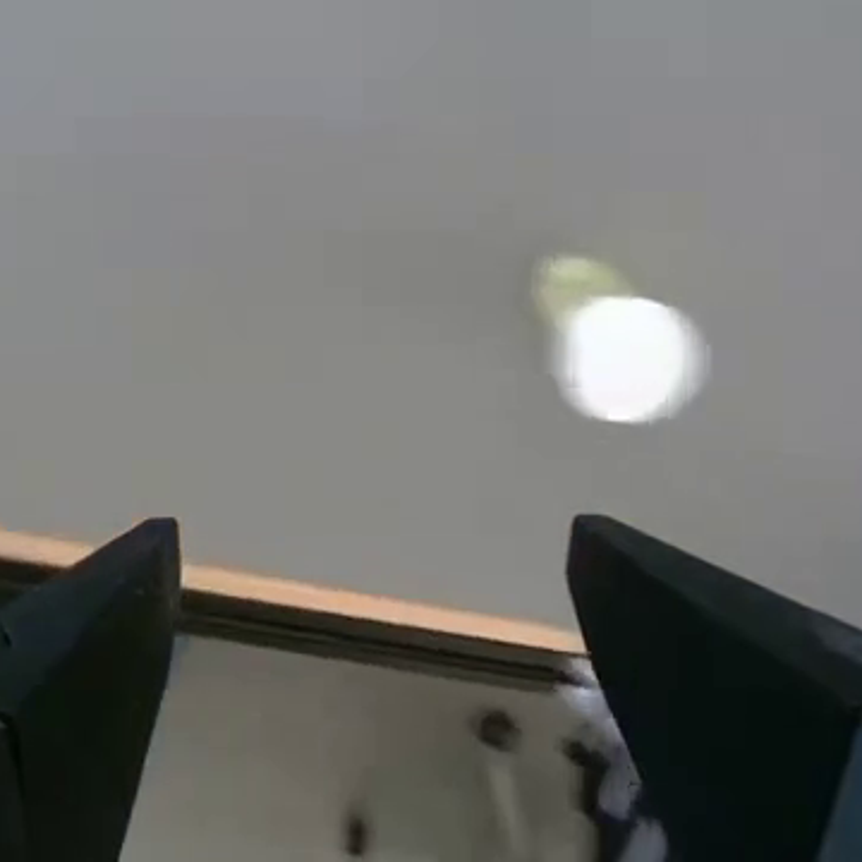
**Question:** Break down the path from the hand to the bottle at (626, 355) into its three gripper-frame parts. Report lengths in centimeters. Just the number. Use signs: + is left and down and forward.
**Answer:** (-5.3, -1.4, 6.0)

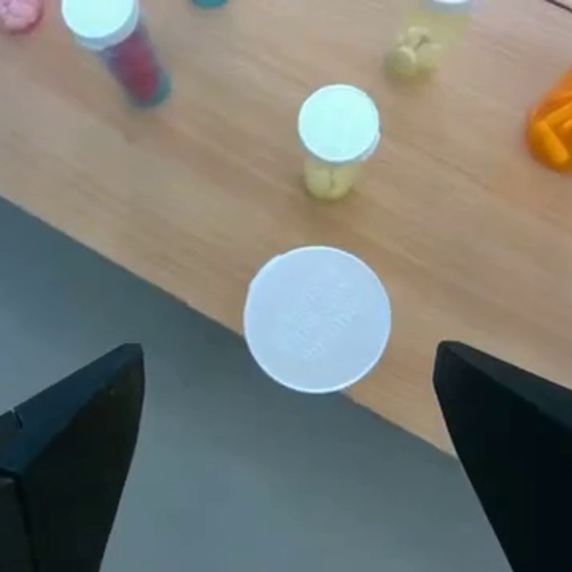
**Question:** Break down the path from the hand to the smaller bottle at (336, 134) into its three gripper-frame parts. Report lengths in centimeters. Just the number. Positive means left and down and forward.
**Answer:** (-1.7, -4.2, 7.7)

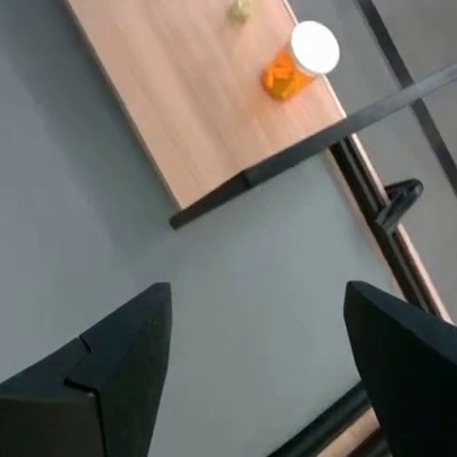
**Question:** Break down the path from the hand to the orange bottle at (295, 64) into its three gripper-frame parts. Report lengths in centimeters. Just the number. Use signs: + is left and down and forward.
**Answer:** (-4.3, -6.2, 27.4)

